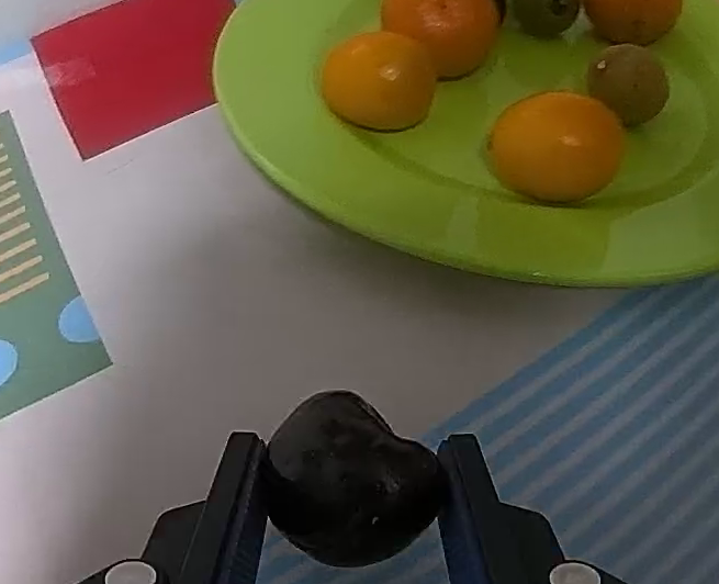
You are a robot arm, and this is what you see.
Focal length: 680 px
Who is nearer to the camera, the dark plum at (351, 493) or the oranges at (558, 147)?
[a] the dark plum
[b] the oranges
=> [a] the dark plum
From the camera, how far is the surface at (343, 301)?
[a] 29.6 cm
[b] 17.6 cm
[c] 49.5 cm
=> [b] 17.6 cm
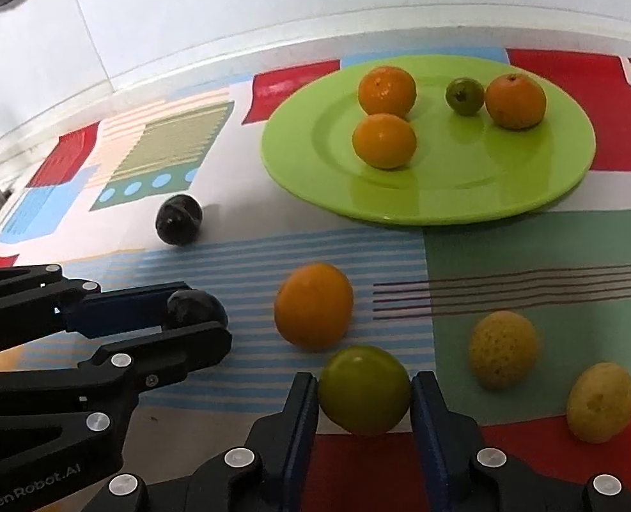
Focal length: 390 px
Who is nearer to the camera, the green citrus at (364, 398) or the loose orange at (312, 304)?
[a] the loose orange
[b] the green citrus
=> [b] the green citrus
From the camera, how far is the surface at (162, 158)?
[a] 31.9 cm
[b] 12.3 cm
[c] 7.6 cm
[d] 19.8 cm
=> [a] 31.9 cm
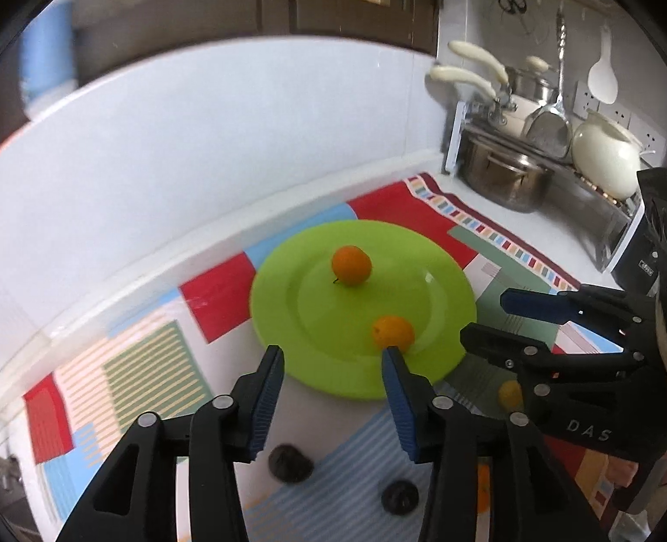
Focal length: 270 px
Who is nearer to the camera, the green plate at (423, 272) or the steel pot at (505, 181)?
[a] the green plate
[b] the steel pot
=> [a] the green plate
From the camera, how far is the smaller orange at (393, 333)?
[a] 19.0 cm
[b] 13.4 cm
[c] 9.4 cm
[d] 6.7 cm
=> [a] 19.0 cm
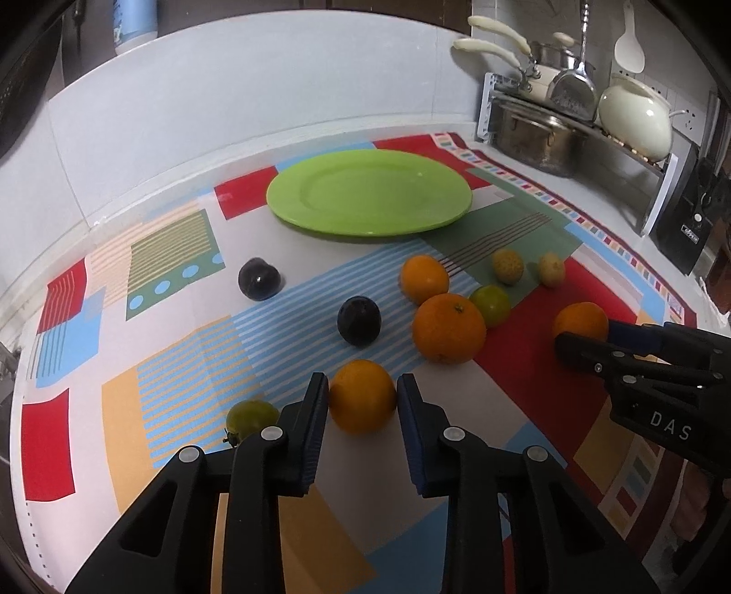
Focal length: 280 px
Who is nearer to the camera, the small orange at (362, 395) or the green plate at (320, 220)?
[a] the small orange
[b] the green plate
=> [a] the small orange
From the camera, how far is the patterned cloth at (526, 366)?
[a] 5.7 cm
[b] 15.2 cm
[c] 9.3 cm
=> [b] 15.2 cm
